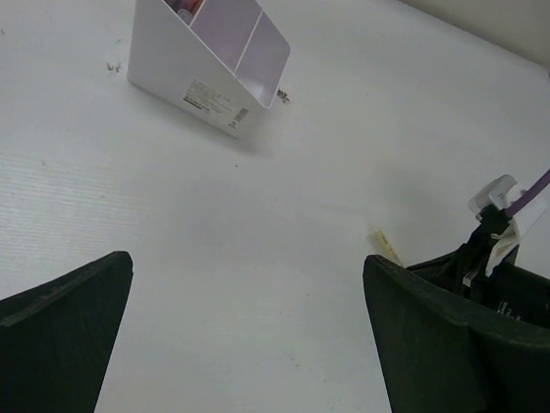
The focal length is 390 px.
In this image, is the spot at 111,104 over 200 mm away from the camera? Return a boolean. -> True
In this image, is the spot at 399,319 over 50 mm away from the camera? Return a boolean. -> True
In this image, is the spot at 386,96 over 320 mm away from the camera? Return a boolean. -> True
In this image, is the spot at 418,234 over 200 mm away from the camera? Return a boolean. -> True
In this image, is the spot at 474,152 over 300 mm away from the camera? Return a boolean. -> True
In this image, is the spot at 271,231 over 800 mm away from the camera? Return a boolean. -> False
